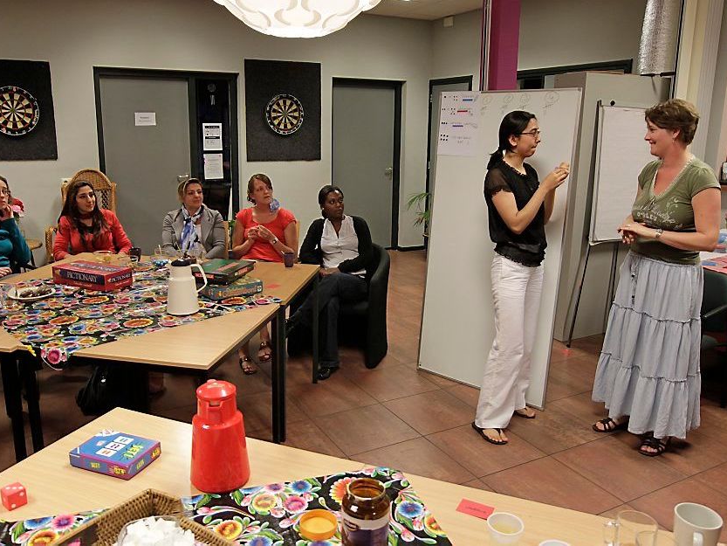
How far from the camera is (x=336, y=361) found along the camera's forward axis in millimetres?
3846

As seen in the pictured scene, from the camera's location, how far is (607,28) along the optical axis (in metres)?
5.41

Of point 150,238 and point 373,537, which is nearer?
point 373,537

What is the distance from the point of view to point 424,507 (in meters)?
1.32

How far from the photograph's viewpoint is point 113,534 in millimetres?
1092

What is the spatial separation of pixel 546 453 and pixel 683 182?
4.54ft

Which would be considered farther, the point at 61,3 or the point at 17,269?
the point at 61,3

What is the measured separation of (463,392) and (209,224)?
2.07m

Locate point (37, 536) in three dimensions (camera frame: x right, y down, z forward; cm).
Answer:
(-64, 52, 118)

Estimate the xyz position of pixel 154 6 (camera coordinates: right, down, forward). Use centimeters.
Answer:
(-203, -257, 584)

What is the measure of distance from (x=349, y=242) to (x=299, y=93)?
10.6 ft

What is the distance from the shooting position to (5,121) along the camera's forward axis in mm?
5450

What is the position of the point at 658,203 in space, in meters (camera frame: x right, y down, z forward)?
(1.33, -0.31, 2.78)

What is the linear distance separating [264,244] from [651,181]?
2374mm

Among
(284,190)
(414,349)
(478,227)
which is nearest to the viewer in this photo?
(478,227)

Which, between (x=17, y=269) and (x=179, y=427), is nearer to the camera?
(x=179, y=427)

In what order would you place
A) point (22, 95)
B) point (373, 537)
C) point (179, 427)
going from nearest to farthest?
point (373, 537) → point (179, 427) → point (22, 95)

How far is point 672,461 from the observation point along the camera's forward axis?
9.49 ft

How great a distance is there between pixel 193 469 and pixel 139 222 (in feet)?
17.5

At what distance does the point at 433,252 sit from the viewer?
3.69m

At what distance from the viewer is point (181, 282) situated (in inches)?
99.1

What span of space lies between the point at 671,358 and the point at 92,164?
528cm

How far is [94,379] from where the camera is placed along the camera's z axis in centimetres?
283
